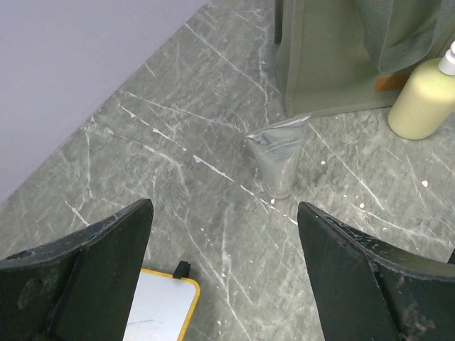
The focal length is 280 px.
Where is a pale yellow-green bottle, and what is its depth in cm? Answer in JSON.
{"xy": [425, 102], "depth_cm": 39.3}
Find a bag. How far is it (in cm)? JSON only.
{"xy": [348, 53], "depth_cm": 40.1}
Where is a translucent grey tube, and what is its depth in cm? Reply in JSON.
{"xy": [275, 145], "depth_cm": 32.7}
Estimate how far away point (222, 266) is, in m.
0.444
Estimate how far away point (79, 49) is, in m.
0.540
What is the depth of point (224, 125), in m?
0.554
